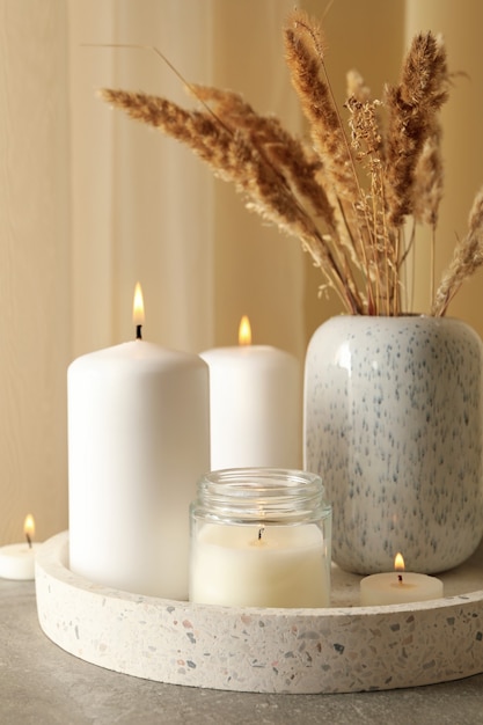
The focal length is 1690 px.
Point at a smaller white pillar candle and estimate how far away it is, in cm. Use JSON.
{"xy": [254, 405], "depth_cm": 92.4}
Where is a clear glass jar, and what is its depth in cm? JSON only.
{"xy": [261, 539], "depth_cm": 78.9}
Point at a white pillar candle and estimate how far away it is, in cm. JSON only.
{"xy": [134, 466], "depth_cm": 81.3}
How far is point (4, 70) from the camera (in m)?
0.995
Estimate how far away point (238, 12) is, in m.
1.098
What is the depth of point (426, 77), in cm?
79.1
